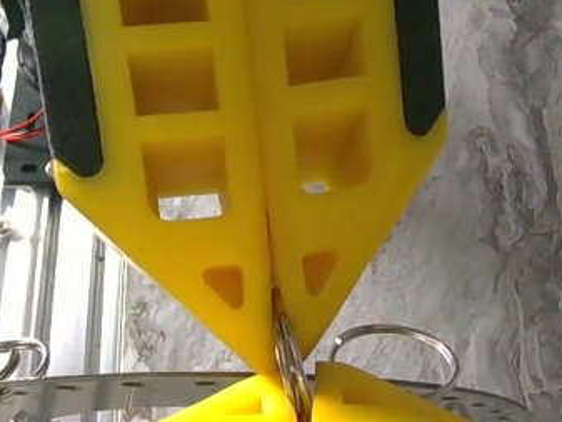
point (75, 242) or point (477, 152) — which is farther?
point (477, 152)

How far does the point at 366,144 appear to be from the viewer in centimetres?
8.7

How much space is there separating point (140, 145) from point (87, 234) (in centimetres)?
36.6

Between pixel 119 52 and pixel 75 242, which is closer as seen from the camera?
pixel 119 52

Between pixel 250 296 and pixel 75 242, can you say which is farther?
pixel 75 242

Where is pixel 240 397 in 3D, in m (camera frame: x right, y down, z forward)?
(-0.005, 0.024, 0.085)

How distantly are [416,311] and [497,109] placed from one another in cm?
19.4

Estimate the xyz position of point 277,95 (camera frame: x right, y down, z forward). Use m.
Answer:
(0.000, -0.015, 0.082)

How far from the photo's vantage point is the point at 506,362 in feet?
1.453

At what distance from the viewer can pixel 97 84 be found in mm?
79

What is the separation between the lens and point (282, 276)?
0.086m

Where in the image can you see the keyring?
[289, 359]

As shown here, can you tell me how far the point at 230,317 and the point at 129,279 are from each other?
1.140 feet

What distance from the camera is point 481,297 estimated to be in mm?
459

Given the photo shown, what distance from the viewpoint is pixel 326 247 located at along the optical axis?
0.284 feet

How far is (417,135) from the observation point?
0.087m

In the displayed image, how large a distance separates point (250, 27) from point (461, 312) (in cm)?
40.3

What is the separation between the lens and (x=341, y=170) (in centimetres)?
9.5
